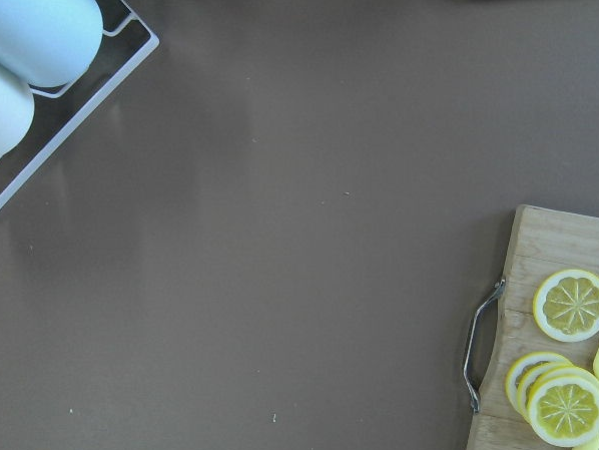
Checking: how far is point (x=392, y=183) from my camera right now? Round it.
About 38 cm.

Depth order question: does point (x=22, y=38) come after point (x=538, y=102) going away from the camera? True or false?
False.

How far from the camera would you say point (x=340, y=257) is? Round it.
About 39 cm.

